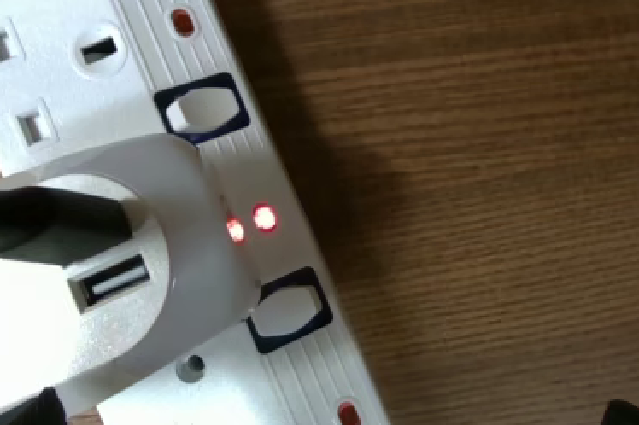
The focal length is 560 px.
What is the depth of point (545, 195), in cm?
15.8
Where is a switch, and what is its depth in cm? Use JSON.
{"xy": [202, 111], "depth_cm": 13.8}
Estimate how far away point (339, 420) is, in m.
0.138
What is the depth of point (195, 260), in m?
0.104
